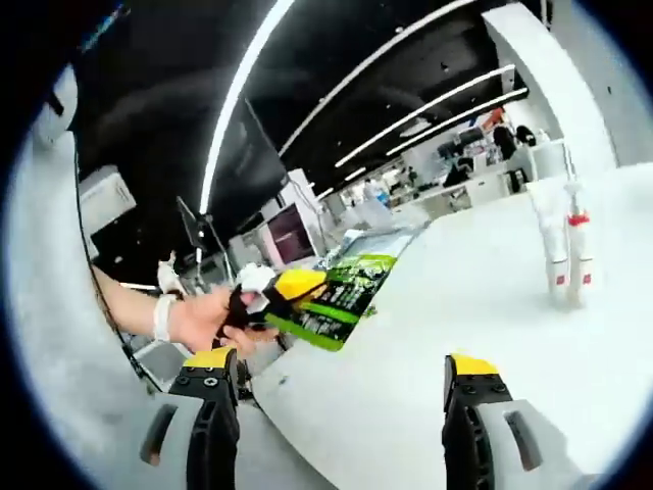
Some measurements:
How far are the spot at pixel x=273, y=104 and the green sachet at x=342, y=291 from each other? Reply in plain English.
Straight line: 3.01 metres.
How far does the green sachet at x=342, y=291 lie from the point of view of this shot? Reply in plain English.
The depth is 0.17 metres.
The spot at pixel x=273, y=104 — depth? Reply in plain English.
2.22 metres from the camera.
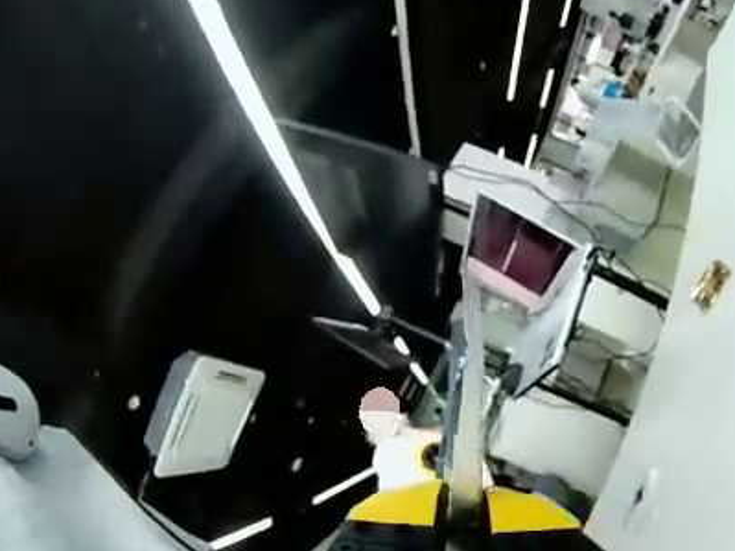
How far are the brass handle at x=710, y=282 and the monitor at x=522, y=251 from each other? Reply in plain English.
Straight line: 0.44 metres.
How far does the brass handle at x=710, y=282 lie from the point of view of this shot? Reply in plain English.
The depth is 0.33 metres.
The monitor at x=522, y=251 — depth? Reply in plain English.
0.76 metres from the camera.
